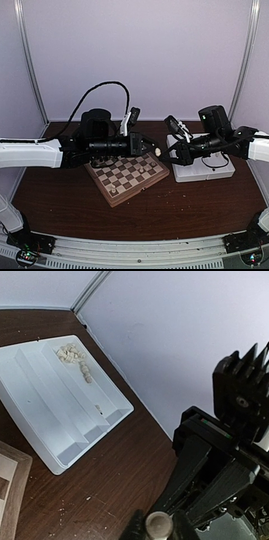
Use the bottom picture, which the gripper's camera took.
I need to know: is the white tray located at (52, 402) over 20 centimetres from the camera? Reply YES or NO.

YES.

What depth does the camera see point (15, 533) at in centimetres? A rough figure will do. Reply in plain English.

22 centimetres or so.

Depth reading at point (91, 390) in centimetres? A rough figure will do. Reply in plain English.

The depth is 51 centimetres.

